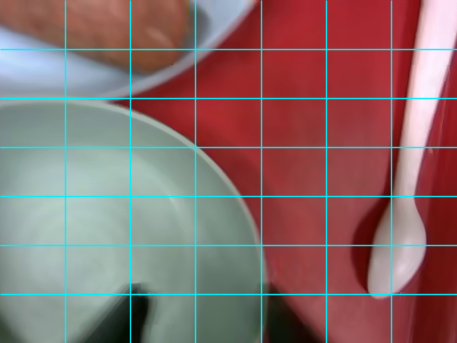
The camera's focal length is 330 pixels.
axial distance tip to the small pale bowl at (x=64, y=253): 0.034 m
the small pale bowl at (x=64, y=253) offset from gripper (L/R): left by 0.056 m
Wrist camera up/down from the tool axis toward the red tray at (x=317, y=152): up
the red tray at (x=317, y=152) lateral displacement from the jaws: right by 0.055 m
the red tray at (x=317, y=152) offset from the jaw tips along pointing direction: 0.080 m
